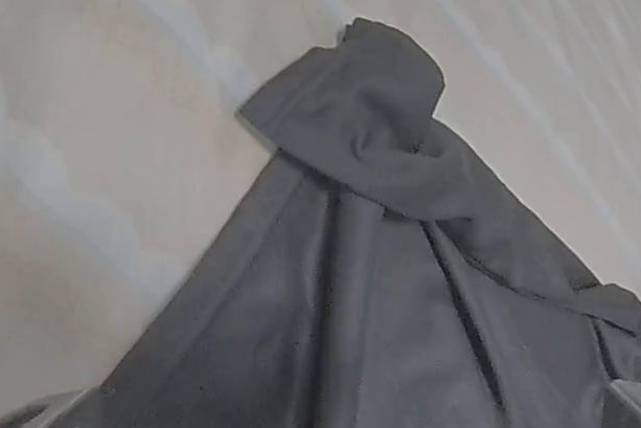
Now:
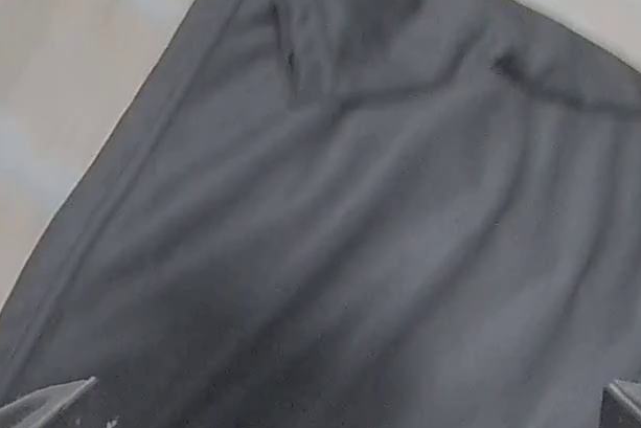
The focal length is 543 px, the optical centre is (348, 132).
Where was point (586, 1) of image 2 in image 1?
[527, 182]
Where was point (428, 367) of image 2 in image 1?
out of view
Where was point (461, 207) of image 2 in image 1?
out of view
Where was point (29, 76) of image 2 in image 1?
out of view
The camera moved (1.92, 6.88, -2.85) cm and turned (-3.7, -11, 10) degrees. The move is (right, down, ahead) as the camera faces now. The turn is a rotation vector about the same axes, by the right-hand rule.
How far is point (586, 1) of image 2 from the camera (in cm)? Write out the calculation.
In image 1: (527, 182)
Lens distortion: too large to triangulate
Depth by eye ≈ 32.3 cm
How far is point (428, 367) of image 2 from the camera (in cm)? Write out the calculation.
In image 1: out of view, so can't triangulate
Depth by eye ≈ 18.9 cm
